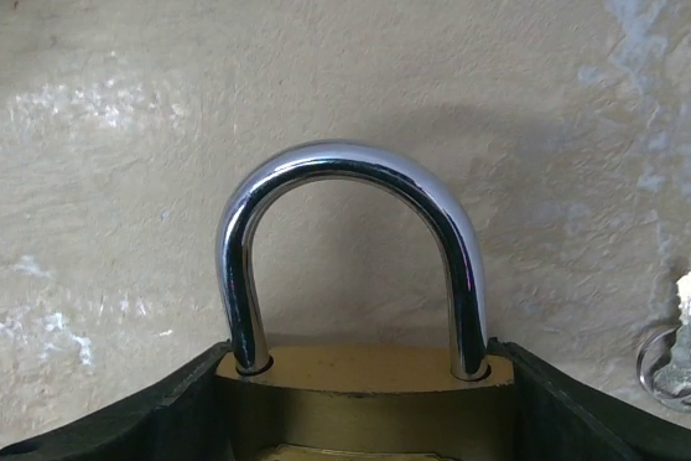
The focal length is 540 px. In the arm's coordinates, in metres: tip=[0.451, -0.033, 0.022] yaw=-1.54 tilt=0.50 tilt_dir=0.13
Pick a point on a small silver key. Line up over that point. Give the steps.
Small silver key: pixel (690, 381)
Going straight down, the gripper lands at: (368, 370)
Error right in the image ≈ 0.092 m
Error up in the image ≈ -0.007 m
Image right, in the arm's axes = (cos(yaw), sin(yaw)) = (cos(-1.54), sin(-1.54)) = (0.031, -1.000)
Image up, in the arm's axes = (-sin(yaw), cos(yaw)) = (1.000, 0.031)
Move = error right · image right + error up · image up = 0.092 · (0.031, -1.000) + (-0.007) · (1.000, 0.031) = (-0.004, -0.092) m
Target = tip + move = (0.451, -0.033) + (-0.004, -0.092) = (0.447, -0.125) m
Distance to move = √((-0.004)² + (-0.092)²) = 0.092 m
Already lined up (within 0.02 m)? 0.092 ≥ 0.02, so no
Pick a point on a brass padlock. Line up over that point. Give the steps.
Brass padlock: pixel (373, 424)
Going straight down, the gripper lands at: (368, 370)
Error right in the image ≈ 0.003 m
Error up in the image ≈ 0.008 m (measured parallel to the ground, though from here the point appears below the landing spot)
Image right, in the arm's axes = (cos(yaw), sin(yaw)) = (cos(-1.54), sin(-1.54)) = (0.031, -1.000)
Image up, in the arm's axes = (-sin(yaw), cos(yaw)) = (1.000, 0.031)
Move = error right · image right + error up · image up = 0.003 · (0.031, -1.000) + 0.008 · (1.000, 0.031) = (0.008, -0.003) m
Target = tip + move = (0.451, -0.033) + (0.008, -0.003) = (0.459, -0.036) m
Distance to move = √(0.008² + (-0.003)²) = 0.009 m
Already lined up (within 0.02 m)? 0.009 < 0.02, so yes
